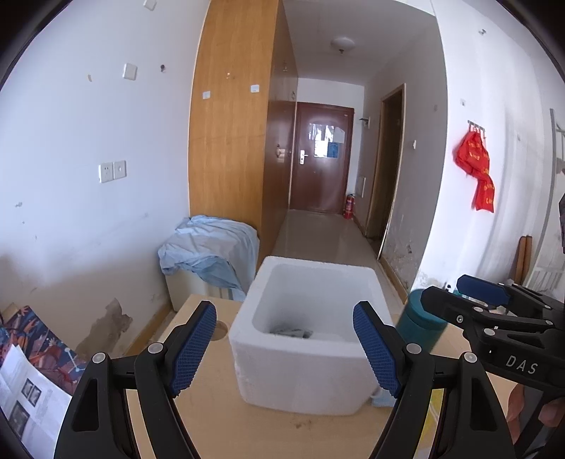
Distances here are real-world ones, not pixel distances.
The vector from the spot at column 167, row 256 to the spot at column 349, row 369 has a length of 124.1cm.
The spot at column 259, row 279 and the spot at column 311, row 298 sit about 10.2cm from each other.
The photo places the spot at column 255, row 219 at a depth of 156.7cm.
